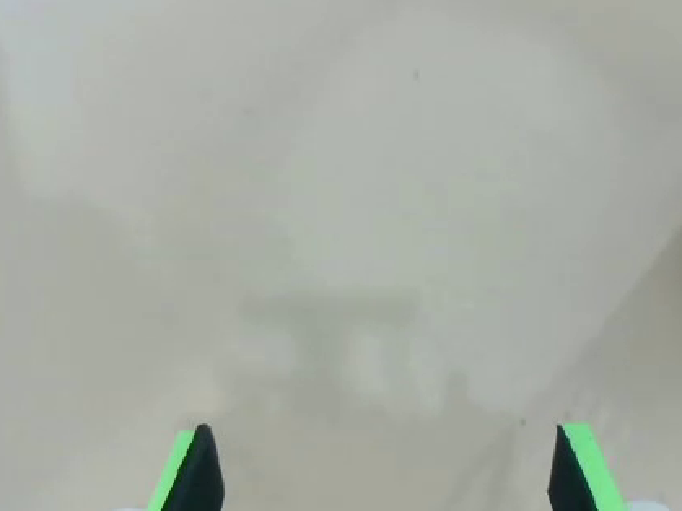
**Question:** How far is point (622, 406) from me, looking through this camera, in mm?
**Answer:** 275

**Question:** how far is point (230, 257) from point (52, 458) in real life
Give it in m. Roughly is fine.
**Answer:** 0.14

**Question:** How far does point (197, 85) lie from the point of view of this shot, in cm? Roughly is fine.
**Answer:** 29

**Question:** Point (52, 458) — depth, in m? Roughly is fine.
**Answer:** 0.26

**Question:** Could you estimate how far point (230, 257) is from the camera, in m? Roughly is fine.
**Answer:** 0.28

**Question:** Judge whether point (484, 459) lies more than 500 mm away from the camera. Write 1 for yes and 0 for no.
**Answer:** 0

